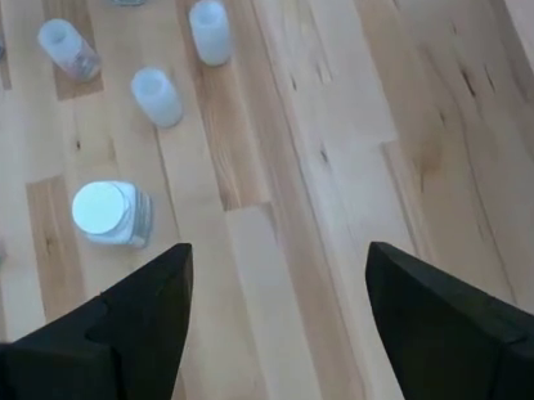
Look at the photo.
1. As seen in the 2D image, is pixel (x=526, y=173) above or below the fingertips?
Above
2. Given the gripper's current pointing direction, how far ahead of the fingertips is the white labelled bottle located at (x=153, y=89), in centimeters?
25.3 centimeters
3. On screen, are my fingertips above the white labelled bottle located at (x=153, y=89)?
No
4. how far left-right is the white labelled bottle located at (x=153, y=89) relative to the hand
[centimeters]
Left 8.4 centimeters
